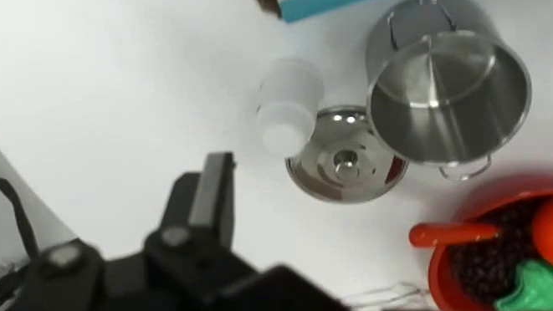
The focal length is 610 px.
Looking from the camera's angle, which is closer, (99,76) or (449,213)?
(99,76)

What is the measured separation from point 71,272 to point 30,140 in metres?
0.418

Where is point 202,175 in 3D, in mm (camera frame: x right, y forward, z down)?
(-17, 144, 4)

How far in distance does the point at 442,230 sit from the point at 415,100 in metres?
0.097

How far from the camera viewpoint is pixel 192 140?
0.473 m

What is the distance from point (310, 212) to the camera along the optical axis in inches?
20.02

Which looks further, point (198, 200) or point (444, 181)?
point (444, 181)

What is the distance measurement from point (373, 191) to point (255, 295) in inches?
15.59

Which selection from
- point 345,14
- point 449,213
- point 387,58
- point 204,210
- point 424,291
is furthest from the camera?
point 424,291

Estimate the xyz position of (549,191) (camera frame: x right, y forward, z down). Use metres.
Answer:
(0.182, 0.411, 0.024)

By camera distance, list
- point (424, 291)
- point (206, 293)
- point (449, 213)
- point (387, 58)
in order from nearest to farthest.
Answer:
point (206, 293) < point (387, 58) < point (449, 213) < point (424, 291)

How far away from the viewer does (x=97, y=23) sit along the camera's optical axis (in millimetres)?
420

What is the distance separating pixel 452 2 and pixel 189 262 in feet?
1.072

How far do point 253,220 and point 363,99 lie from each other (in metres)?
0.149

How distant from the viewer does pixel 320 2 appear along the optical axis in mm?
223

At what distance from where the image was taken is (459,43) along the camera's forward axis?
0.400m

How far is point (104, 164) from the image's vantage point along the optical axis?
0.496 metres

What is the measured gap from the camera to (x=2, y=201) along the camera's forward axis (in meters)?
0.763

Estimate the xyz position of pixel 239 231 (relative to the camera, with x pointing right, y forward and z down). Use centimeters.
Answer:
(-3.1, 52.8, 6.4)

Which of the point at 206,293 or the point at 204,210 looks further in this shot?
the point at 204,210

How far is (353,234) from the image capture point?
20.49 inches

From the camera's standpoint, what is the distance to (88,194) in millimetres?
517

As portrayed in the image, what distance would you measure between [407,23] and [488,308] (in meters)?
0.260
